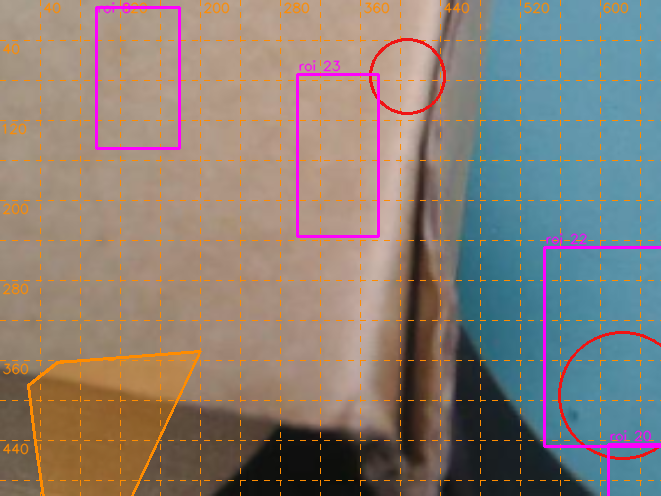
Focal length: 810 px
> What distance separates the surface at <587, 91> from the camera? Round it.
Approx. 0.28 m.
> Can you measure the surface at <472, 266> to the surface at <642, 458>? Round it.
Approx. 0.09 m.
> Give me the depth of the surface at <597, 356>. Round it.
Approx. 0.28 m.
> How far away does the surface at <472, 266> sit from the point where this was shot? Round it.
Approx. 0.29 m.
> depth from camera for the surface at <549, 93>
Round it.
Approx. 0.28 m.
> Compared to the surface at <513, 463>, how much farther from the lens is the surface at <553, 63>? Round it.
Approx. 0.20 m.
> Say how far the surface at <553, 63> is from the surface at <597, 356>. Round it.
Approx. 0.10 m.
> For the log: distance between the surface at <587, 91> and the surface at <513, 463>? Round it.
Approx. 0.22 m.
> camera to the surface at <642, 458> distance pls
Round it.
Approx. 0.28 m.
